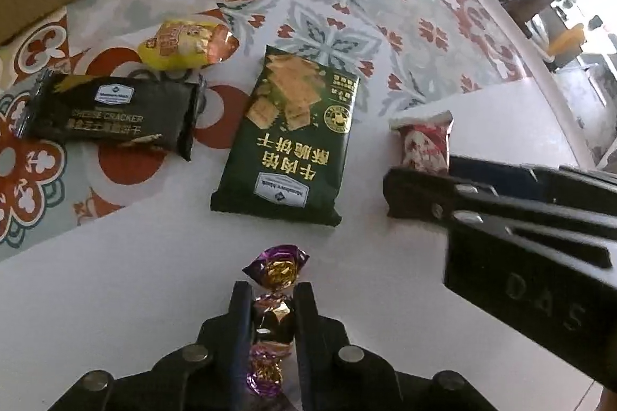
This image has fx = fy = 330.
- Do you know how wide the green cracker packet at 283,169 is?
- approximately 47 millimetres
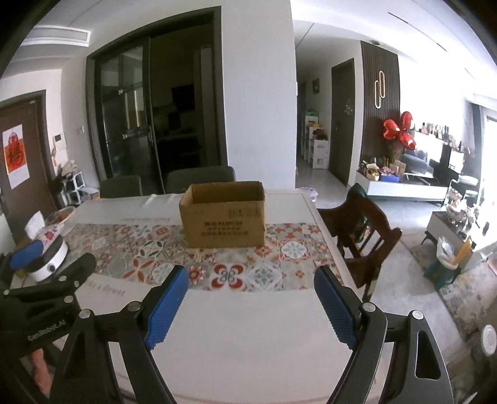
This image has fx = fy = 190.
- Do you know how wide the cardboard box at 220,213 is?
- approximately 227 millimetres
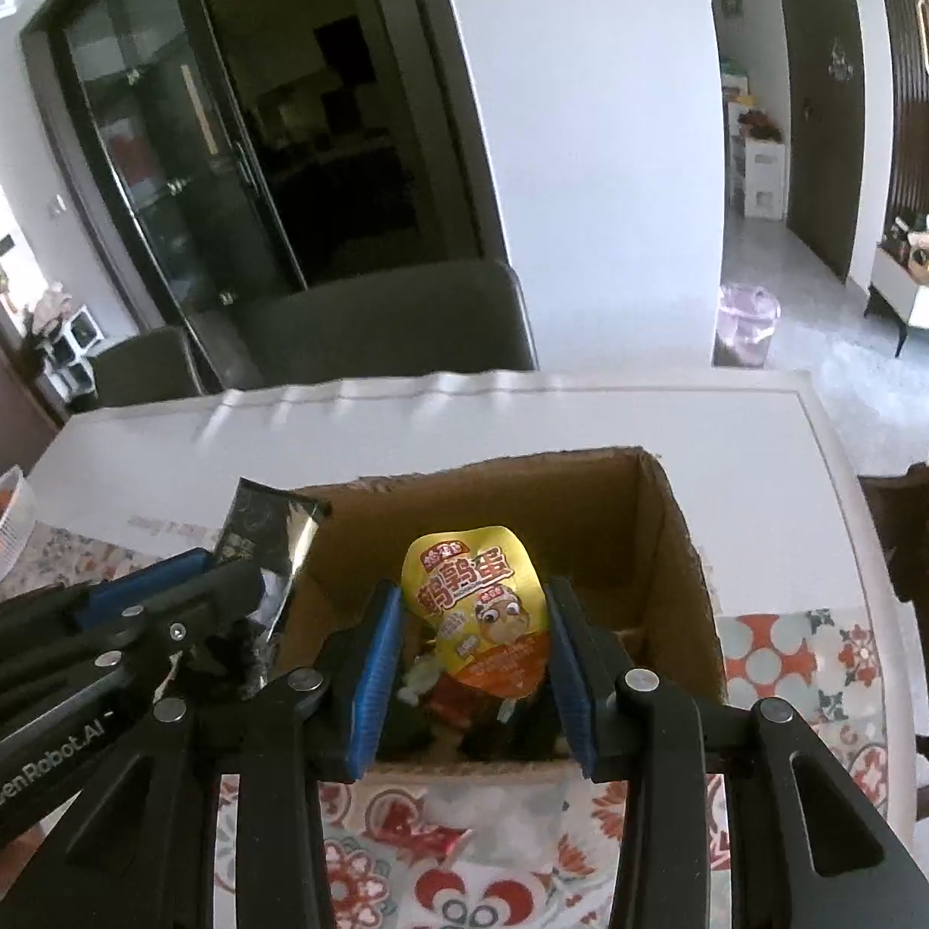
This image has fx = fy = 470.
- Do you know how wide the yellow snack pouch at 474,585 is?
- approximately 28 millimetres
